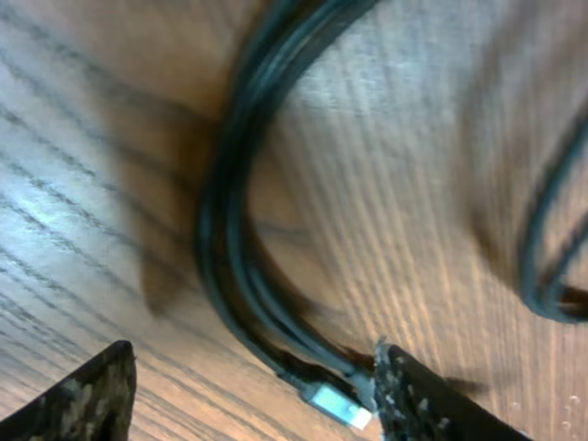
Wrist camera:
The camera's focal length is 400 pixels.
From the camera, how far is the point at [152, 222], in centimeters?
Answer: 9.0 cm
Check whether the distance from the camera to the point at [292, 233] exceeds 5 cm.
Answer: yep
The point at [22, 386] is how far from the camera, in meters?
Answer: 0.108 m
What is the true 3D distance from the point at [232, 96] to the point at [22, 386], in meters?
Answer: 0.103 m
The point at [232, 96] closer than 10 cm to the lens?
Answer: yep
